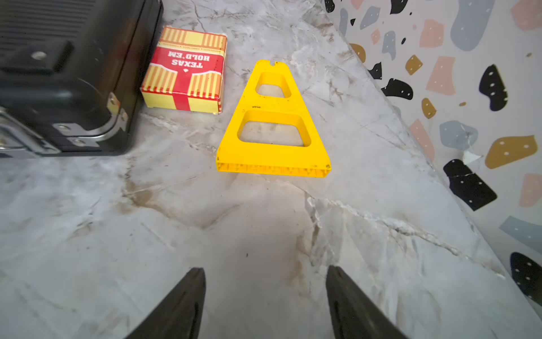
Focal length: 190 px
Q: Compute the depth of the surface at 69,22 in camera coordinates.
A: Roughly 0.127 m
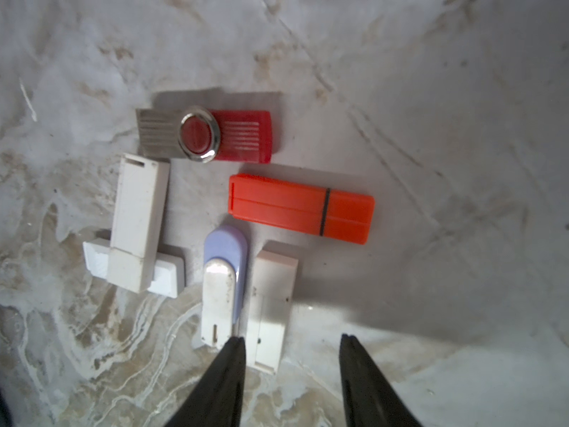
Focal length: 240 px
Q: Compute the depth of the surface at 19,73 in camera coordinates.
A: Roughly 0.115 m
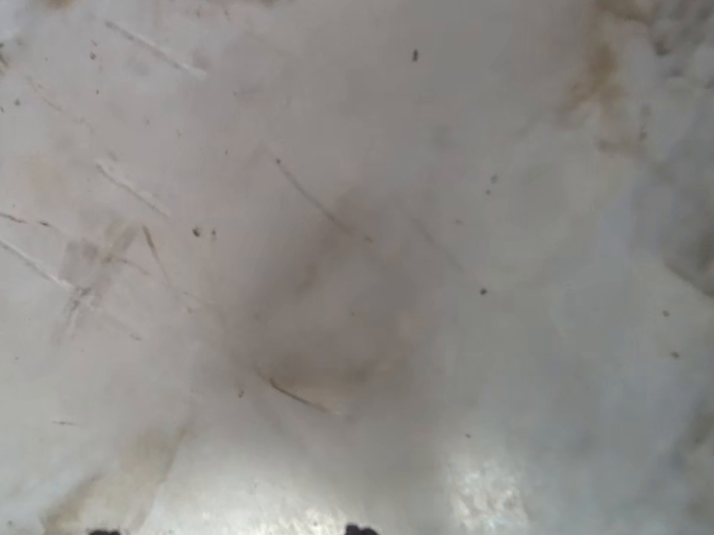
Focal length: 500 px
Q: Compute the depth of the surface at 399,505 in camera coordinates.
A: Roughly 0.126 m
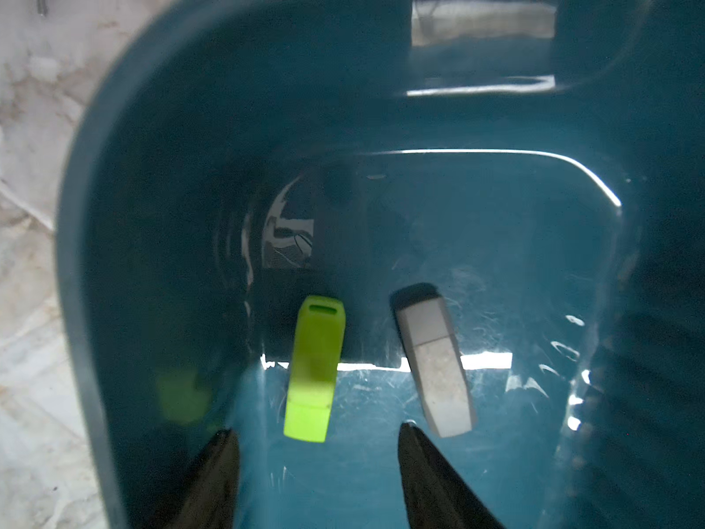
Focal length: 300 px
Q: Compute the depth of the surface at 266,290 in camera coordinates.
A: Roughly 0.112 m
